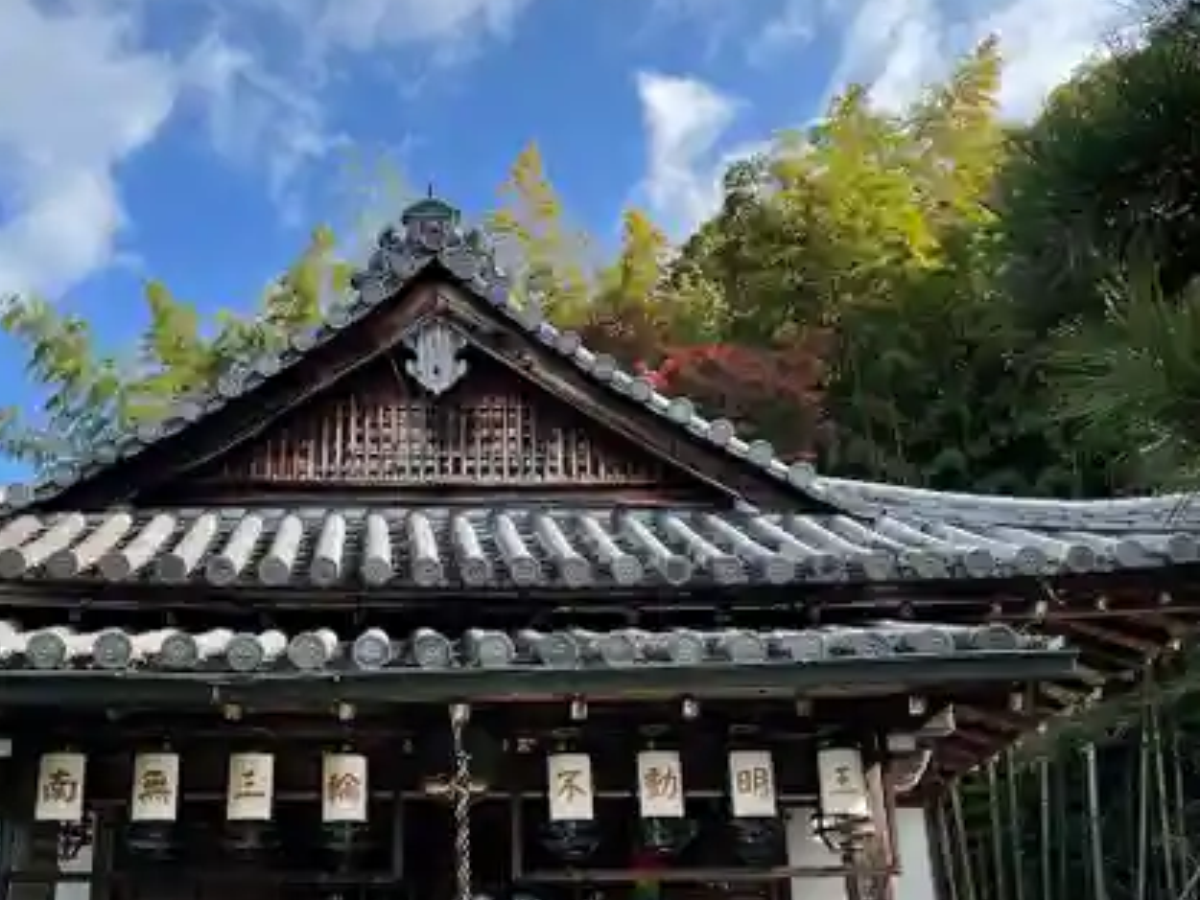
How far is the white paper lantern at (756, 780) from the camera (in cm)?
753.9
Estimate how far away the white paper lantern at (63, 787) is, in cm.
735.9
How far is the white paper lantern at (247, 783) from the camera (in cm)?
737.9
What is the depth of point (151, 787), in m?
7.344
